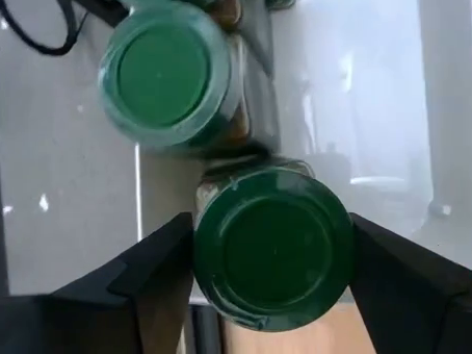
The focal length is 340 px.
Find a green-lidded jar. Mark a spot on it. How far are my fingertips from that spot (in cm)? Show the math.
Where the fingertips would meet: pixel (272, 228), depth ≈ 11.0 cm
Green-lidded jar: pixel (273, 235), depth ≈ 8.7 cm
Forward = object depth − fingertip depth = 8.7 − 11.0 = -2.3 cm
Right of the fingertips ≈ -0.2 cm
Down from the fingertips ≈ -0.2 cm
Total distance = √(forward² + right² + down²) = √((-2.3)² + (-0.2)² + (-0.2)²) = 2.3 cm
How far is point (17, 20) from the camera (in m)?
1.199
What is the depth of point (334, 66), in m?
0.194
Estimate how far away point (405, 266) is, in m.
0.070
